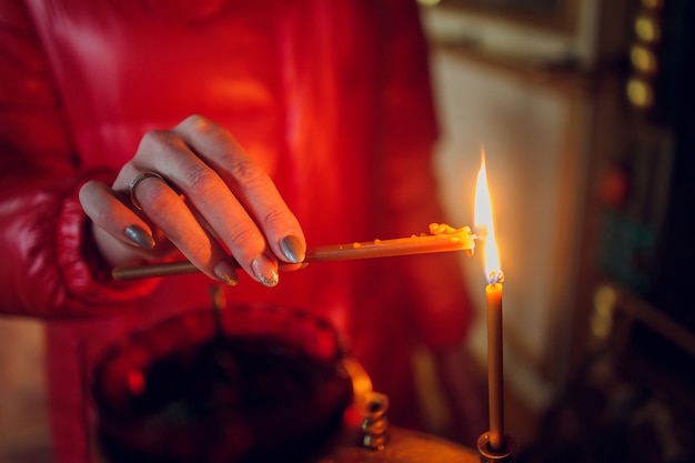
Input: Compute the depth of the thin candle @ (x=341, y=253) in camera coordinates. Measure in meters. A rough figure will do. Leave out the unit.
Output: 0.46
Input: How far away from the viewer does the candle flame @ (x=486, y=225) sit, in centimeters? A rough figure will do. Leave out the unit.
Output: 46
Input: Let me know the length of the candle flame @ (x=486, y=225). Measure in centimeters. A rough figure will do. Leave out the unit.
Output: 6
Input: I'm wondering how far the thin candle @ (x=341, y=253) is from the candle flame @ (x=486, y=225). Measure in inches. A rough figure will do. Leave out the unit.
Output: 3
